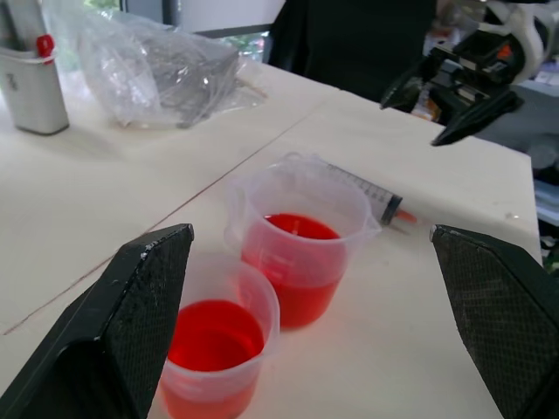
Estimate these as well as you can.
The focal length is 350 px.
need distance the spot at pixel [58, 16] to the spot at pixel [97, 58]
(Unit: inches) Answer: 2.4 inches
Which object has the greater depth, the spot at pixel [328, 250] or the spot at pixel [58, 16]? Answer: The spot at pixel [58, 16]
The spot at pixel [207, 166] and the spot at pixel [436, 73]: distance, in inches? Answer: 10.8 inches
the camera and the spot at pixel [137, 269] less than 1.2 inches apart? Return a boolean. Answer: False
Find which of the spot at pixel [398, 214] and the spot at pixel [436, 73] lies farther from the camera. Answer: The spot at pixel [398, 214]
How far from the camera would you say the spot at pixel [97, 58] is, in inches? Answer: 15.2 inches
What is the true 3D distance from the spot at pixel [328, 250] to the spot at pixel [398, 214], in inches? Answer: 8.0 inches
